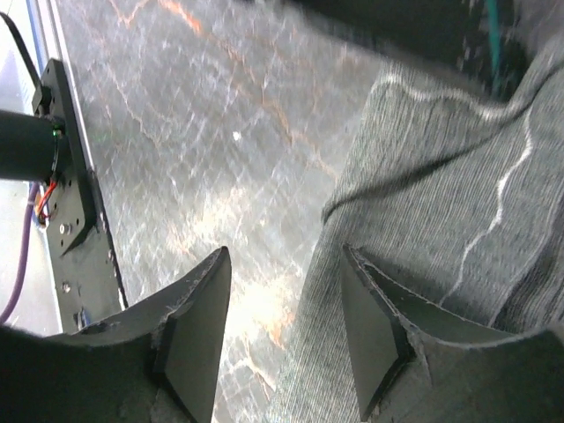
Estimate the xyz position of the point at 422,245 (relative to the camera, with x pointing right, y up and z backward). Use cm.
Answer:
(5.0, -1.2, -13.3)

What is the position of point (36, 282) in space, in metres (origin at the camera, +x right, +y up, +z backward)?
(-0.269, -0.078, -0.420)

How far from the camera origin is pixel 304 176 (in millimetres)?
181

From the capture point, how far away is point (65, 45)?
1.294 feet

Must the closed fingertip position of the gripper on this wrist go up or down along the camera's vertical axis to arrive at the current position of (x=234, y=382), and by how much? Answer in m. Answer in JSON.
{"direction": "down", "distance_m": 0.077}

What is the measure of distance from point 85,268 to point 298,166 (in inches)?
9.65

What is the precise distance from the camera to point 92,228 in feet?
1.084

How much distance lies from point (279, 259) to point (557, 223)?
0.383 ft

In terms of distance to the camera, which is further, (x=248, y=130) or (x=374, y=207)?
(x=248, y=130)

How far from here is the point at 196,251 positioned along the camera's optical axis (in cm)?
23.5

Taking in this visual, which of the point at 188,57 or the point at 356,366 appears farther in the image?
the point at 188,57

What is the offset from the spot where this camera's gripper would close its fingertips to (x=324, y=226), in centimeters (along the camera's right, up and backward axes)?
(1.6, 1.1, -0.7)

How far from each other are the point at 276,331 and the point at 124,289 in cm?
15.8

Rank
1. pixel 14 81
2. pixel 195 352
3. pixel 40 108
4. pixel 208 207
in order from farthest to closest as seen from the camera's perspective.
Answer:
pixel 14 81
pixel 40 108
pixel 208 207
pixel 195 352

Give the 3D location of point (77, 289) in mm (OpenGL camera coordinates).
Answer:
(-183, -70, -341)

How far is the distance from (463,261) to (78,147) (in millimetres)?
345

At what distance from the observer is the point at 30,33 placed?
0.473 metres

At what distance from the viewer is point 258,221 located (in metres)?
0.200

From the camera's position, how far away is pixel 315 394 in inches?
6.01

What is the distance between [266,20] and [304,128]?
6.7 cm

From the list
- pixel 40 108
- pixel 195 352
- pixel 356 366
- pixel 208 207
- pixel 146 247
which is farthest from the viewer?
pixel 40 108

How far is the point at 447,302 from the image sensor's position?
12.5cm

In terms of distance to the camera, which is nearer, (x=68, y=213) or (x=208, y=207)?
(x=208, y=207)

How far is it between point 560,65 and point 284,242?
0.416 ft

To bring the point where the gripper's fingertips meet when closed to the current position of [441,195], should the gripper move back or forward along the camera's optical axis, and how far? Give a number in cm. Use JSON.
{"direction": "back", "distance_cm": 2.0}

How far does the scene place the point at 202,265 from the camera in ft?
0.400

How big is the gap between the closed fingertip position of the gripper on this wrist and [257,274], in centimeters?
5.4
